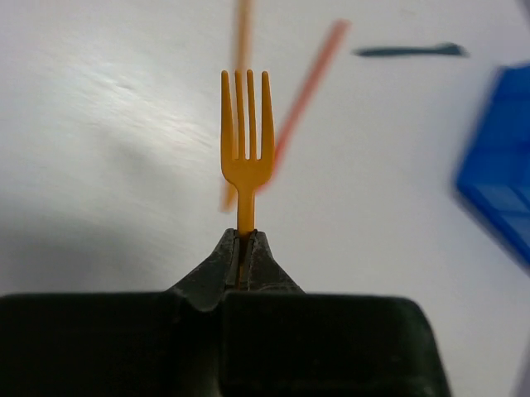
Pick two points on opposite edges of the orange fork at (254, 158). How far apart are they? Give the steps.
Actual size ~ 2.4 cm
Edges: (221, 158), (273, 158)
Size in pixels = 273 - 221 = 52 px
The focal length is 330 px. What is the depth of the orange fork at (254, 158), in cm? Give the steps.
Distance = focal length * actual size / size in pixels = 330 * 2.4 / 52 = 15.2 cm
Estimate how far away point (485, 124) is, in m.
0.418
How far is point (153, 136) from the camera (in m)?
0.239
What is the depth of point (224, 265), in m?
0.099
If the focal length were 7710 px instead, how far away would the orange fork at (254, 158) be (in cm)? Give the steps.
Distance = focal length * actual size / size in pixels = 7710 * 2.4 / 52 = 355.8 cm
